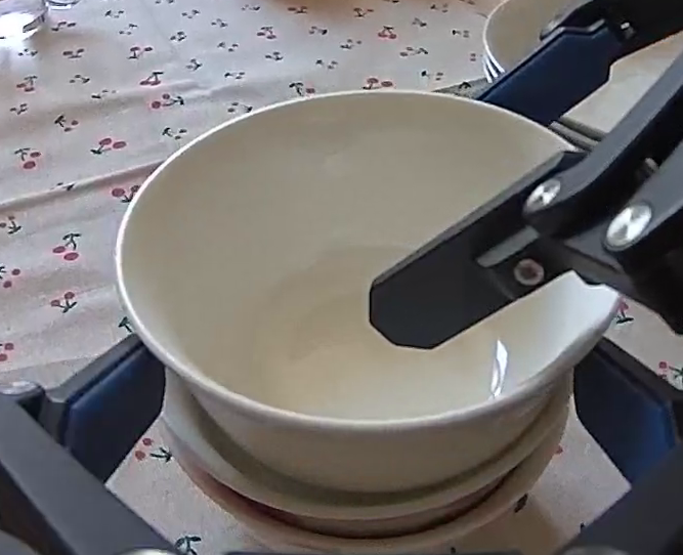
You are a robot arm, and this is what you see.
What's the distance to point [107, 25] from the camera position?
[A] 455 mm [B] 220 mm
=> A
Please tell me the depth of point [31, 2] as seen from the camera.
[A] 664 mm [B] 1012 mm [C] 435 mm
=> C
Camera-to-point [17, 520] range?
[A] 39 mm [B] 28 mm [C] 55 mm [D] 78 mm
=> D
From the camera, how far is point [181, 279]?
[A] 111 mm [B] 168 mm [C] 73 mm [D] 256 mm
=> B
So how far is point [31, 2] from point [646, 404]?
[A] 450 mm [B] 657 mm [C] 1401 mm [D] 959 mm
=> A
